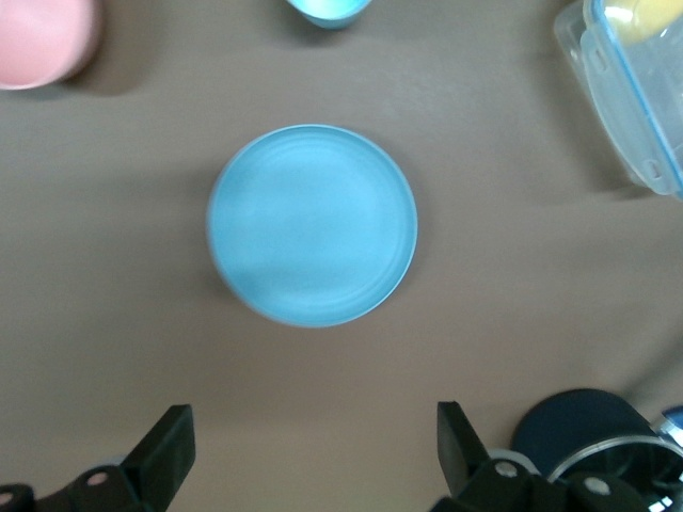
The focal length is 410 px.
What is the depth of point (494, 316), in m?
0.450
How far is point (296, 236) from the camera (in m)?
0.420
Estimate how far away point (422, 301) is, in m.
0.445
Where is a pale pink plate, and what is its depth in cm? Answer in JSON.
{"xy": [48, 36], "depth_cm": 35.8}
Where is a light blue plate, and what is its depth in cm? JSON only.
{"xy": [312, 218], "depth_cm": 41.5}
